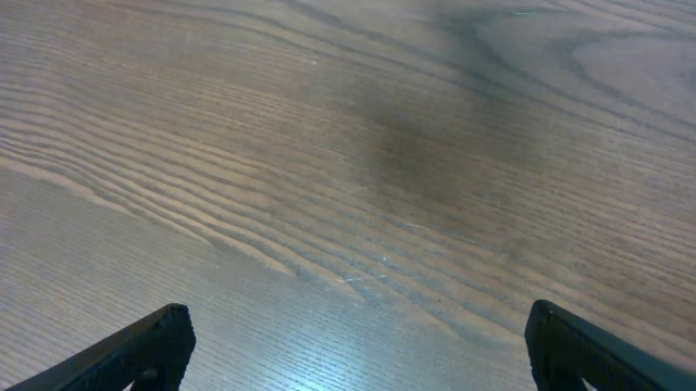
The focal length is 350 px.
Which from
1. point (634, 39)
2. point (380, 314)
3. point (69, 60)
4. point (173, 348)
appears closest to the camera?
point (173, 348)

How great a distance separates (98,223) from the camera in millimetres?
311

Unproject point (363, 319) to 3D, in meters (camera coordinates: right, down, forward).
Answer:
(0.010, 0.095, 0.271)

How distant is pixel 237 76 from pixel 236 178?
98mm

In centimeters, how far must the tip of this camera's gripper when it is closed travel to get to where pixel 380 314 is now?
18.5

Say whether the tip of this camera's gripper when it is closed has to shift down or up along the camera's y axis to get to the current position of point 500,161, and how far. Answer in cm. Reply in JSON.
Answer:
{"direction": "up", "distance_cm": 6.2}

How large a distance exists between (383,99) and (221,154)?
0.15 metres

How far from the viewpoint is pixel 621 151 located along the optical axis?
0.901 ft

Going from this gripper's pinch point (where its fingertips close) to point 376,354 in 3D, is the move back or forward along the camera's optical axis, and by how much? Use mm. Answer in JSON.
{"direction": "forward", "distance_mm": 169}

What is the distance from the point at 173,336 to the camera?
3.44 inches

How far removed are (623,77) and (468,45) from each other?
0.419 ft

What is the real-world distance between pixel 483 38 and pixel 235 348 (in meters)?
0.33

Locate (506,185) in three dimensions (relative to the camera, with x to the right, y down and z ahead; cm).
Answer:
(12.3, -0.9, 27.9)

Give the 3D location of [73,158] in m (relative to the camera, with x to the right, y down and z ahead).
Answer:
(-0.260, -0.036, 0.327)

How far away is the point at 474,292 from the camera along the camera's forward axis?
26.6 centimetres

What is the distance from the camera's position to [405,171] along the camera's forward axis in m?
0.29

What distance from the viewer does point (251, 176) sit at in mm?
304

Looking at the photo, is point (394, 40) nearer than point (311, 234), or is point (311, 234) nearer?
point (311, 234)

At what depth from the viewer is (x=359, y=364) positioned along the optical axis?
0.26m

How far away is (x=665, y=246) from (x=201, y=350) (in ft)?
1.19

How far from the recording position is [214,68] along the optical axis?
330mm

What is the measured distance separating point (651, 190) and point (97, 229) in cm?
45.8

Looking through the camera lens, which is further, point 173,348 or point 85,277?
point 85,277

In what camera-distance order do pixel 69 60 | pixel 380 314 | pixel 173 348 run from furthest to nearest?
pixel 69 60 > pixel 380 314 > pixel 173 348

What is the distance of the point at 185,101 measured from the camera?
326 millimetres

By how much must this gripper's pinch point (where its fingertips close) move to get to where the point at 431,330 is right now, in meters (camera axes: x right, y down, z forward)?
(0.061, 0.067, 0.169)

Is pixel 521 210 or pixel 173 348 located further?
pixel 521 210
